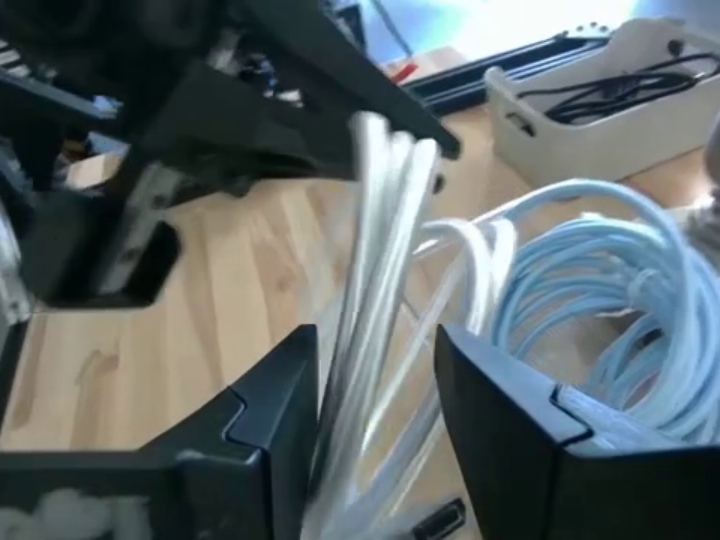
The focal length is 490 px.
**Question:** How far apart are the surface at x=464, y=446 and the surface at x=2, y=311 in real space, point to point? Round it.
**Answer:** 54 centimetres

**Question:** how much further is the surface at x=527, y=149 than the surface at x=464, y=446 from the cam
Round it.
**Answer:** 36 centimetres

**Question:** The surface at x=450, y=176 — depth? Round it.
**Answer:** 51 centimetres

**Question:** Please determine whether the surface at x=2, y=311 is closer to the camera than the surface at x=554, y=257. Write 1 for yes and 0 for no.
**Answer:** 0

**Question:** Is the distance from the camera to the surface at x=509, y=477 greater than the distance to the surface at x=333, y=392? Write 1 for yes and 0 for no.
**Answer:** 0

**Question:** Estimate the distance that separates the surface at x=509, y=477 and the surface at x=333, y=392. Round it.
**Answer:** 4 centimetres

